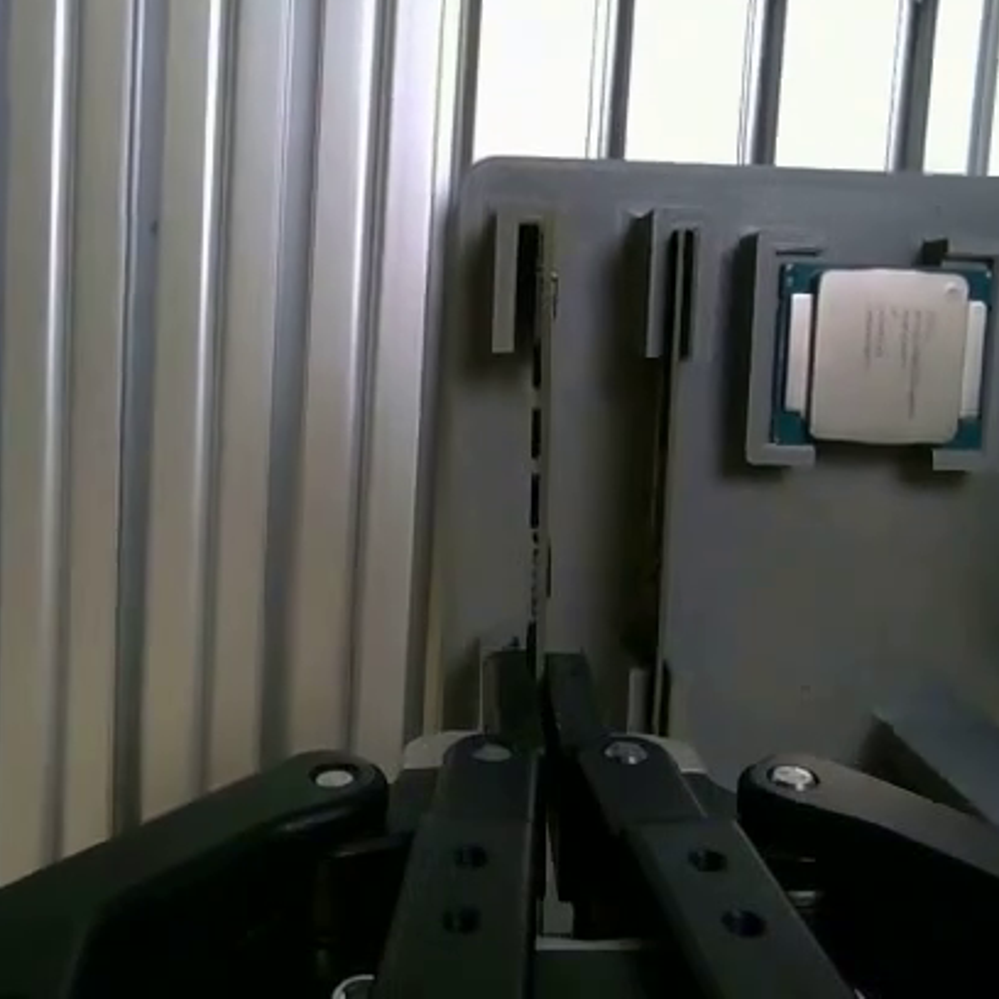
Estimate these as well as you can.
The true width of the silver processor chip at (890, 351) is 4 centimeters.
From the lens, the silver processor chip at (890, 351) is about 23 centimeters away.
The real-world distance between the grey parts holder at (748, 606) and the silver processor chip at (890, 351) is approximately 7 centimeters.
